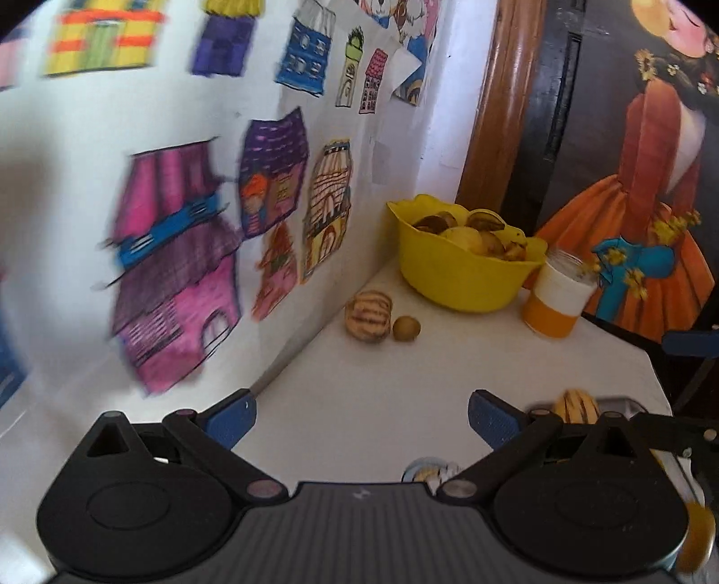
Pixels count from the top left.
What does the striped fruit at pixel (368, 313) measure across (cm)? About 4.3 centimeters
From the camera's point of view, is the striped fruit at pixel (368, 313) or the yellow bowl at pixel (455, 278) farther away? The yellow bowl
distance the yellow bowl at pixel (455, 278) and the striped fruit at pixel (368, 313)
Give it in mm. About 117 millimeters
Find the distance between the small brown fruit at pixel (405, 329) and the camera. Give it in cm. About 33.2 centimeters
